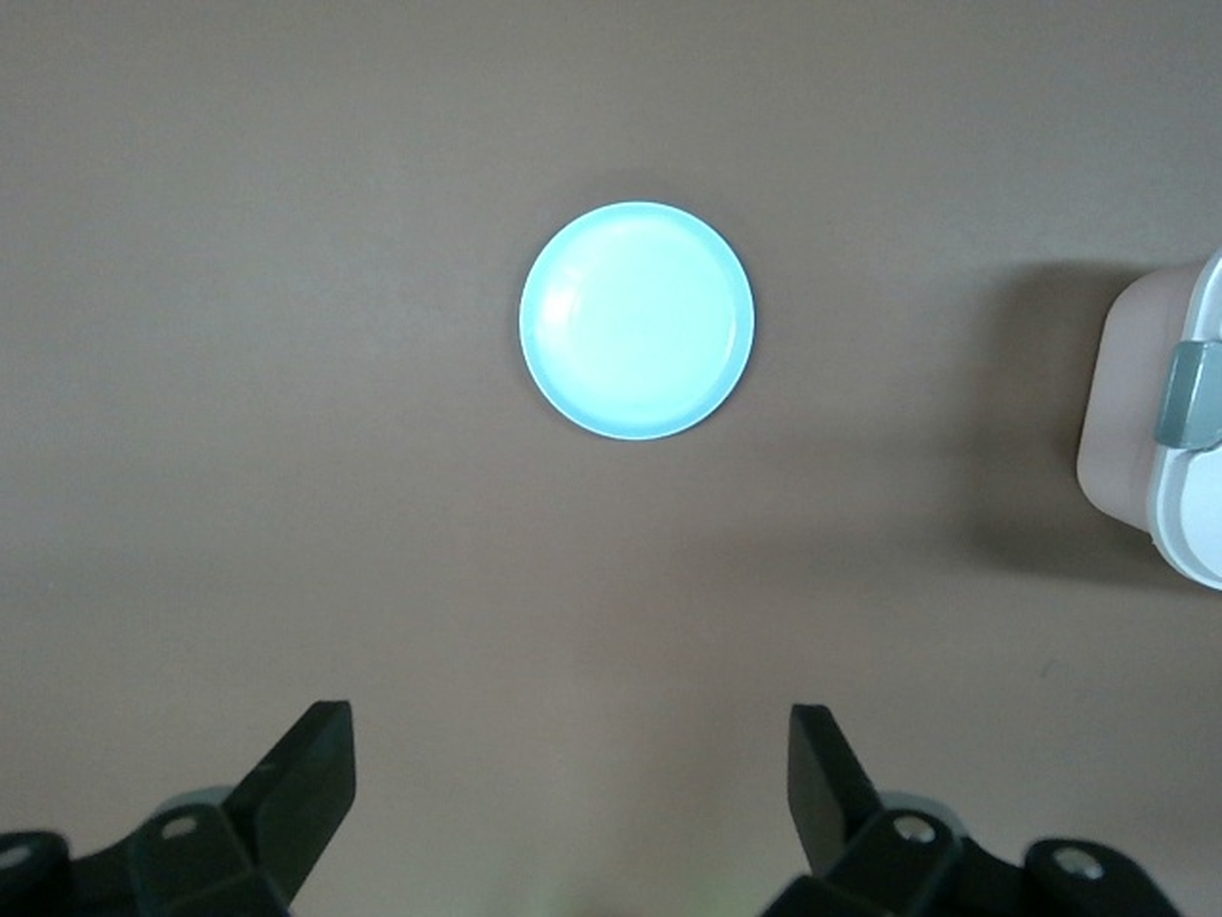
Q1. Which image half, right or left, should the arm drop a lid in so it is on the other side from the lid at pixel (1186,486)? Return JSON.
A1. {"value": "left"}

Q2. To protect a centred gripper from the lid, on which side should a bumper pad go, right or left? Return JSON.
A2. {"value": "right"}

